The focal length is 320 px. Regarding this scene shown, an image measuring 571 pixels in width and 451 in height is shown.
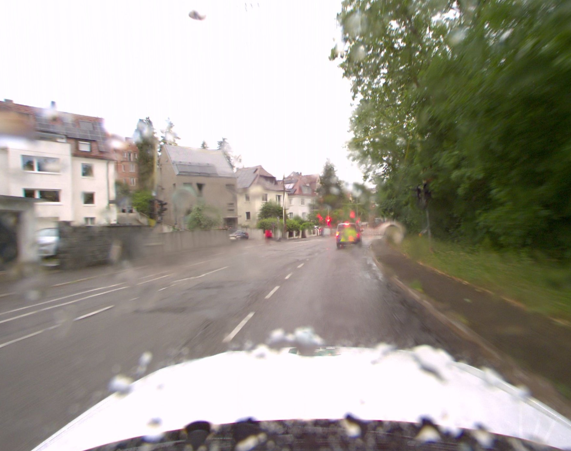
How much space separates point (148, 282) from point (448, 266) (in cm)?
910

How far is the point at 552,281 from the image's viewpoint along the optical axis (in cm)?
515

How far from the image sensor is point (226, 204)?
1687 inches

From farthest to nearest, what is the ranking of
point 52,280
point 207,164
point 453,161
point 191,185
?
point 207,164, point 191,185, point 52,280, point 453,161

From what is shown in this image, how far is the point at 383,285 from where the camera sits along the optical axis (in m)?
8.04

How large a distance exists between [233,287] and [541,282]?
6.96 meters

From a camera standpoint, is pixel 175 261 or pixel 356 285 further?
pixel 175 261

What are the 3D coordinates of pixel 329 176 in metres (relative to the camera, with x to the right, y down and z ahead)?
(11.12, -11.83, 76.41)

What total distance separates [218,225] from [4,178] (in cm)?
2085

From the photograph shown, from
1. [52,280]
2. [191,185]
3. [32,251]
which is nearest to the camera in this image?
[52,280]

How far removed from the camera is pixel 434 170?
32.1 feet

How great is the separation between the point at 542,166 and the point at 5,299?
12.4 meters

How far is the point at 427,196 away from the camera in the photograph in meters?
12.5

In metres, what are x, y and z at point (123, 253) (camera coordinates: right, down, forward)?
(-7.75, 1.35, 16.05)

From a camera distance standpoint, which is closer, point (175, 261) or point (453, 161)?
point (453, 161)

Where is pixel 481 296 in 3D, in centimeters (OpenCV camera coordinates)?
(385, 137, 585)

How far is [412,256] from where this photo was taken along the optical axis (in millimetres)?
13217

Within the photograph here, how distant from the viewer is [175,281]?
10112 millimetres

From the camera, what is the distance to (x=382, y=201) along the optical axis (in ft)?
73.3

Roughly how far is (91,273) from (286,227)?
3013cm

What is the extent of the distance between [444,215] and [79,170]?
36.3m

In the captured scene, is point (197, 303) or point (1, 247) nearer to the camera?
point (197, 303)

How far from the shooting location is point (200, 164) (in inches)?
1698
